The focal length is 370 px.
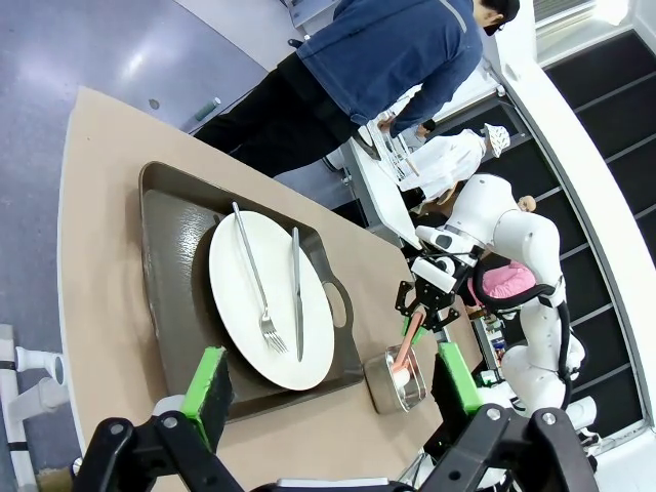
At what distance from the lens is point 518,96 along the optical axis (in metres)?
3.900

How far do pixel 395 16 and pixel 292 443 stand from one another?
110.1cm

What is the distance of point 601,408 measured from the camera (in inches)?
124.77

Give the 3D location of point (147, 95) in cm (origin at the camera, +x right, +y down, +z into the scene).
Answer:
(-93.1, -80.5, 165.6)

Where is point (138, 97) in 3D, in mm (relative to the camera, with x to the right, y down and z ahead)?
(-943, -770, 1594)

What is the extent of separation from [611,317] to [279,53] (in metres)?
4.472

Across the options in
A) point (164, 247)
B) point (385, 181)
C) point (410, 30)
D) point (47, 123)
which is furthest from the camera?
point (385, 181)

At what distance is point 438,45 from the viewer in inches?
38.37

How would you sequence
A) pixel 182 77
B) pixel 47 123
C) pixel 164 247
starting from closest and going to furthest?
1. pixel 164 247
2. pixel 47 123
3. pixel 182 77

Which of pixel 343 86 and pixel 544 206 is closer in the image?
pixel 343 86

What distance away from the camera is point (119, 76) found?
1.515m

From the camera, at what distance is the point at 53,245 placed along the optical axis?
98.2cm

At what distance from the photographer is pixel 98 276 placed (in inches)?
11.49

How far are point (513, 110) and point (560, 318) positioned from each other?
431.9 centimetres

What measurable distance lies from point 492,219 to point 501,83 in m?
4.317

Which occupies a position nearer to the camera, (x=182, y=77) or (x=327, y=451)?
(x=327, y=451)

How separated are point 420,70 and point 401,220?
2.364 feet

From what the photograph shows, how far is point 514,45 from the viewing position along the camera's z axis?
333.8 centimetres

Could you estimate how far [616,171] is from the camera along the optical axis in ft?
10.675

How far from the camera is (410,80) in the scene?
1.082 meters

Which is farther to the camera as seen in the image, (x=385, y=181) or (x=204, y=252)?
(x=385, y=181)

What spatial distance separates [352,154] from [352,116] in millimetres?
300

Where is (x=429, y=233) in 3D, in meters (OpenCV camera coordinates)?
(0.181, -0.033, 0.640)
